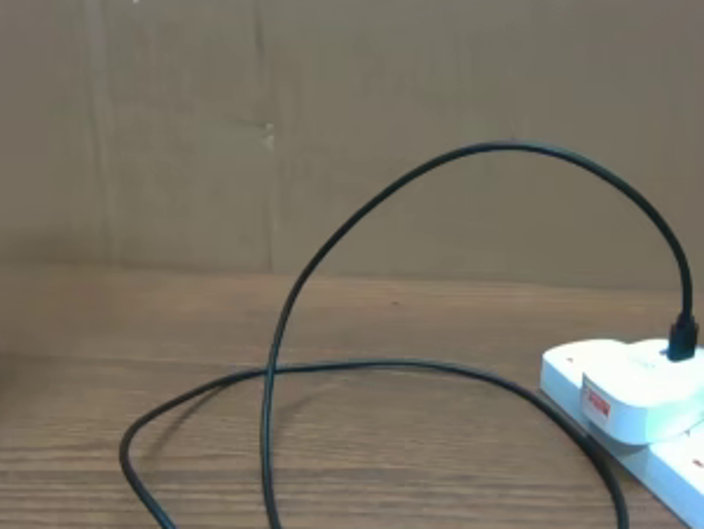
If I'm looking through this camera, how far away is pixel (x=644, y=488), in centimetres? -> 37.9 centimetres
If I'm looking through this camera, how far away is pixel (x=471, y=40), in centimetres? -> 56.1 centimetres
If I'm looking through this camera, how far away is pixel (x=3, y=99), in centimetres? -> 63.7 centimetres
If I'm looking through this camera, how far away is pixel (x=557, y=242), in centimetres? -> 60.3 centimetres
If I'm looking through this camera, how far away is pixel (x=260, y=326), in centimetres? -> 55.5 centimetres
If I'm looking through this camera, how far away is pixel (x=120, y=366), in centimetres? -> 50.6 centimetres
